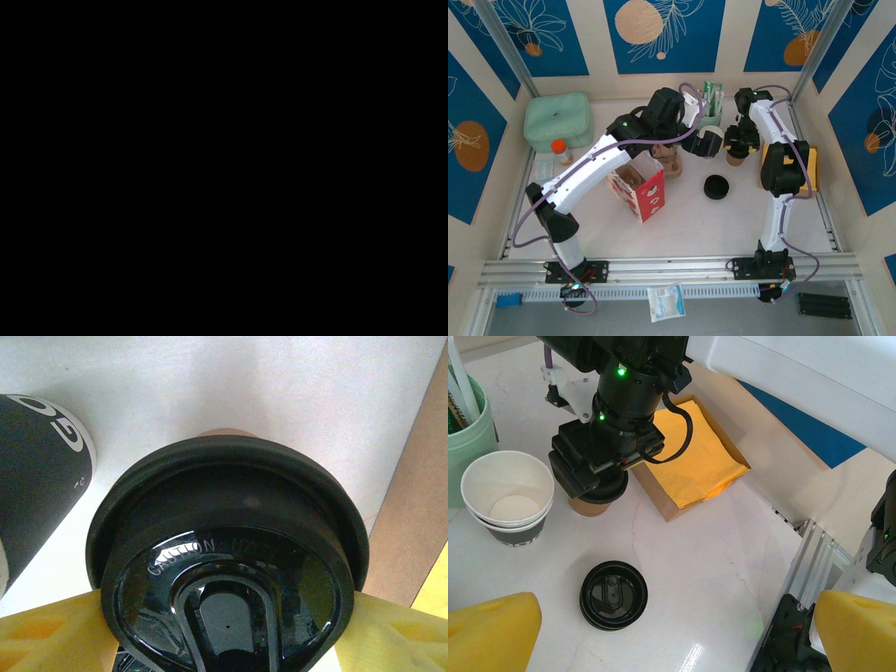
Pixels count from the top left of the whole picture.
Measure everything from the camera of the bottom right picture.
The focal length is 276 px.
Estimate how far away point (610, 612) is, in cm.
37.0
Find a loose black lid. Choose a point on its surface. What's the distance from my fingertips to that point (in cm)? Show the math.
Where the fingertips would meet: at (676, 606), depth ≈ 9.4 cm
Loose black lid: at (613, 594), depth ≈ 38.2 cm
Forward = object depth − fingertip depth = 38.2 − 9.4 = 28.8 cm
Right of the fingertips ≈ -8.3 cm
Down from the fingertips ≈ 9.2 cm
Total distance = √(forward² + right² + down²) = √(28.8² + (-8.3)² + 9.2²) = 31.4 cm
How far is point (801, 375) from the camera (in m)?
0.156
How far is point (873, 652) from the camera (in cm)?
6.9
